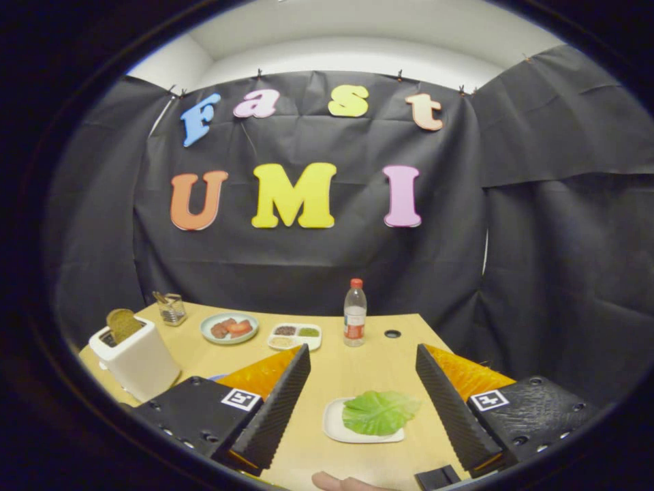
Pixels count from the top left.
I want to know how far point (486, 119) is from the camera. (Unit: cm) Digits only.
70.0
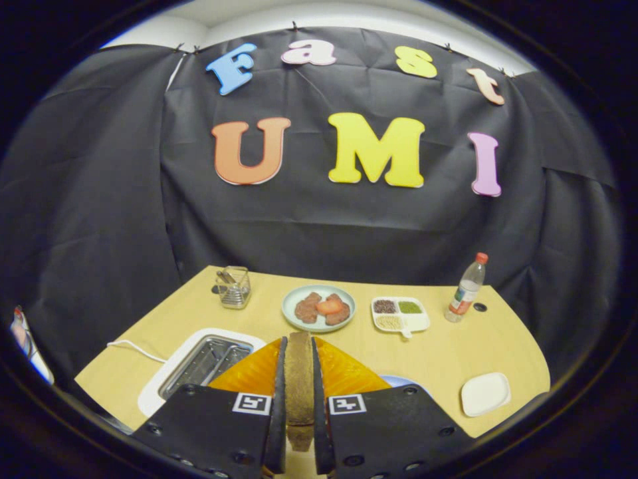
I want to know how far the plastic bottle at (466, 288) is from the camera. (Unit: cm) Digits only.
44.9
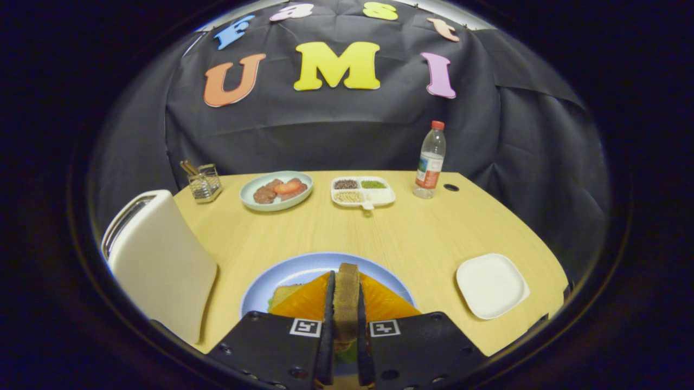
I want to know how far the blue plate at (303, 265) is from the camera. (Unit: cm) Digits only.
21.7
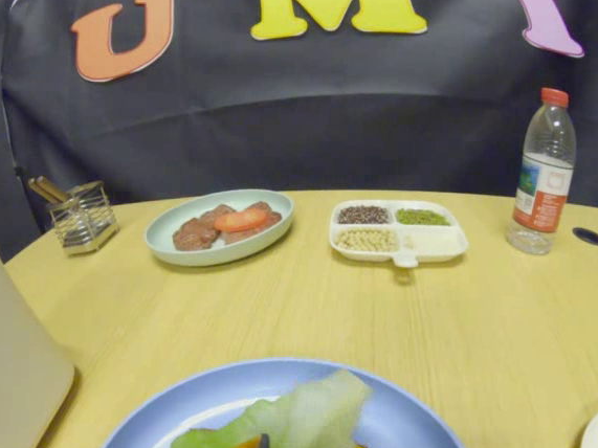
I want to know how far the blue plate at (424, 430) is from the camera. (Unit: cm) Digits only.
13.1
